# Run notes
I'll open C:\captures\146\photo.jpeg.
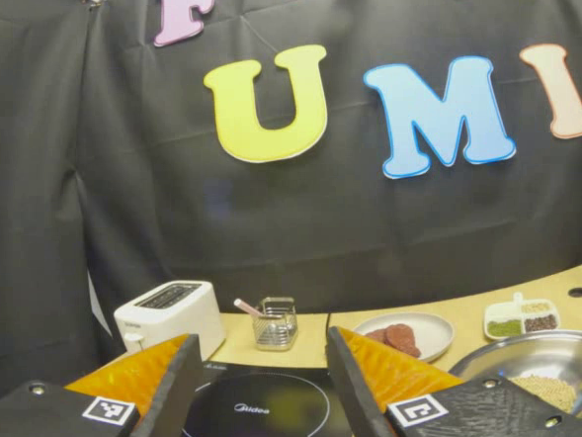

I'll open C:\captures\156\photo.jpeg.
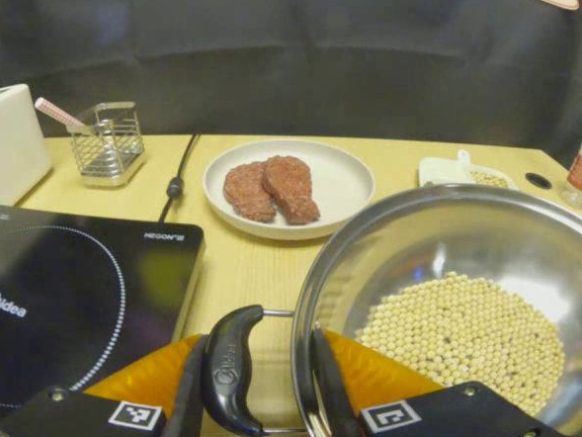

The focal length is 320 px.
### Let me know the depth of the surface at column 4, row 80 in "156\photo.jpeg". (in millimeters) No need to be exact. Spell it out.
four hundred twenty-four millimetres

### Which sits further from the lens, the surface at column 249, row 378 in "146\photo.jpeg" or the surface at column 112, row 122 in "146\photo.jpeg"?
the surface at column 112, row 122 in "146\photo.jpeg"

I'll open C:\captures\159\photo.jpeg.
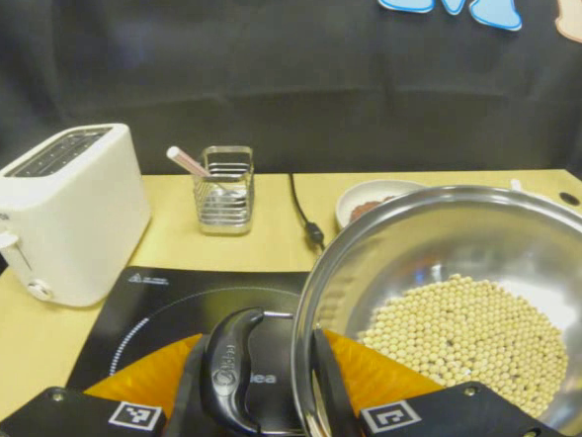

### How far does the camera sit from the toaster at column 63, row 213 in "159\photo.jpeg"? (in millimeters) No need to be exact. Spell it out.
two hundred forty-six millimetres

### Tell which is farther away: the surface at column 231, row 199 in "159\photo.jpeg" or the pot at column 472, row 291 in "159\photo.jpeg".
the surface at column 231, row 199 in "159\photo.jpeg"

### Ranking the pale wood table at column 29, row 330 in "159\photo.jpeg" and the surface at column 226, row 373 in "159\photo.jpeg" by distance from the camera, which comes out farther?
the pale wood table at column 29, row 330 in "159\photo.jpeg"

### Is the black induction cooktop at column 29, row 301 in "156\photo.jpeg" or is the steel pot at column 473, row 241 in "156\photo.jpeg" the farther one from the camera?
the steel pot

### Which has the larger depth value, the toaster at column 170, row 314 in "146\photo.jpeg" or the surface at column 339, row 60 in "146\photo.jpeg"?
the surface at column 339, row 60 in "146\photo.jpeg"

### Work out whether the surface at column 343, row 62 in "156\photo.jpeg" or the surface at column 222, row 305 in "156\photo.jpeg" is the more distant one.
the surface at column 343, row 62 in "156\photo.jpeg"

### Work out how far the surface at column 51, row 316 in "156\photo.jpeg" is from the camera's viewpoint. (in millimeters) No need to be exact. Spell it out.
one hundred seventy-three millimetres

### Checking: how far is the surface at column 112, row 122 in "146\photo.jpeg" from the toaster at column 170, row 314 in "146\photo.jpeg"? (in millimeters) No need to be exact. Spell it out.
seven hundred seventy-four millimetres

